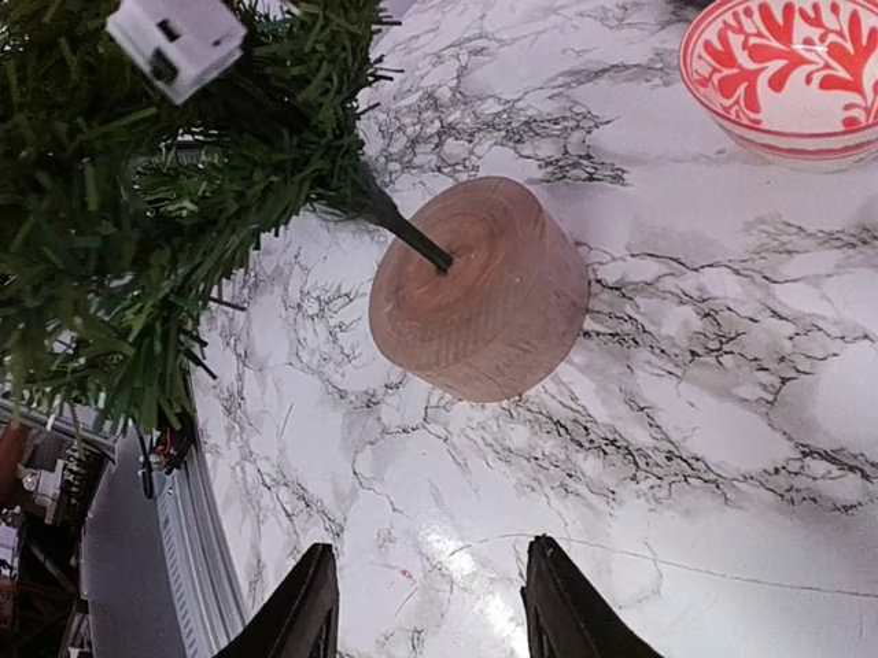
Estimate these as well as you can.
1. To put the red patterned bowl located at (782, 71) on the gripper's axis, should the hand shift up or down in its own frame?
In the tool frame, the vertical direction toward the red patterned bowl located at (782, 71) is up.
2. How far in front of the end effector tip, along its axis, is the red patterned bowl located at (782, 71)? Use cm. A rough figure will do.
Along the gripper's pointing direction, the red patterned bowl located at (782, 71) lies ahead of the fingertips by 14 cm.
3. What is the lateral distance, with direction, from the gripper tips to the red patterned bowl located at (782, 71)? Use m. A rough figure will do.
The lateral shift required before the jaws line up with the red patterned bowl located at (782, 71) is 0.18 m right.
